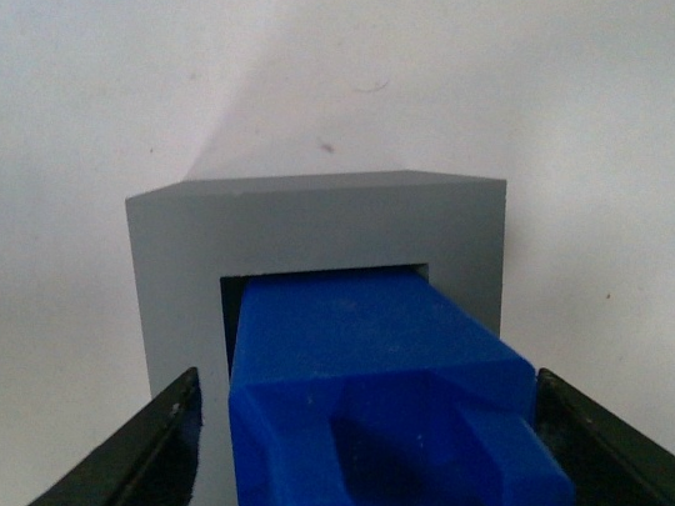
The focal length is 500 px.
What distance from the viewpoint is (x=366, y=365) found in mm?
74

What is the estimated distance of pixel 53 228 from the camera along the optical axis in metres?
0.18

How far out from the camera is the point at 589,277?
0.736ft

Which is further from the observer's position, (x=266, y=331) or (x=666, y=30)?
(x=666, y=30)

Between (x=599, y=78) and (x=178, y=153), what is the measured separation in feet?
0.56

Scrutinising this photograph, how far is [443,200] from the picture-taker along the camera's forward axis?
11.6cm

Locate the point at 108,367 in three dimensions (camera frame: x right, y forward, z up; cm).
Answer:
(-9.2, 19.4, -4.6)

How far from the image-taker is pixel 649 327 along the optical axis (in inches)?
9.21

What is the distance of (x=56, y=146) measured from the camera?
0.587ft

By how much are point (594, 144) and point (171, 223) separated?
18.3 centimetres

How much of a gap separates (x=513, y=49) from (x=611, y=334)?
134mm

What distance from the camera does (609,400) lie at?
0.775 feet

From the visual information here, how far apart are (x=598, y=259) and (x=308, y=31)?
0.514 feet

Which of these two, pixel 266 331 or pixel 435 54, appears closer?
pixel 266 331

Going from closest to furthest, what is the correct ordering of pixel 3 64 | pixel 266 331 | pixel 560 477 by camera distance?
1. pixel 560 477
2. pixel 266 331
3. pixel 3 64

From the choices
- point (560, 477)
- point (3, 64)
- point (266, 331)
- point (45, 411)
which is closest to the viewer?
point (560, 477)

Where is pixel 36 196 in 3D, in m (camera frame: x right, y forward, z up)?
(-0.112, 0.180, 0.021)

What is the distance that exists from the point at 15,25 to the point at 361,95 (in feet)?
0.41

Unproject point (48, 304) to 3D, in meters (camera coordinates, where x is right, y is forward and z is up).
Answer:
(-0.112, 0.187, -0.020)

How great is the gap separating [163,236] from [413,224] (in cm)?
5.6

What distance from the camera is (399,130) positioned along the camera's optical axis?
0.20 metres

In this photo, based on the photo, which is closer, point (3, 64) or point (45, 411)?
point (3, 64)

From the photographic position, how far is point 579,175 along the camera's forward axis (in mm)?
215
